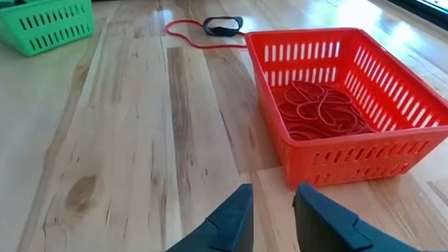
how far left right up down to get on the red basket near column 336, row 57
72 millimetres right, then 43 millimetres up

How far away does the green basket near column 44, row 23 sit from the point where this was shot?
323 millimetres

Determine the lateral and vertical displacement of the end effector required to align it with the green basket near column 44, row 23 in the gripper frame.
254 millimetres left, then 78 millimetres up

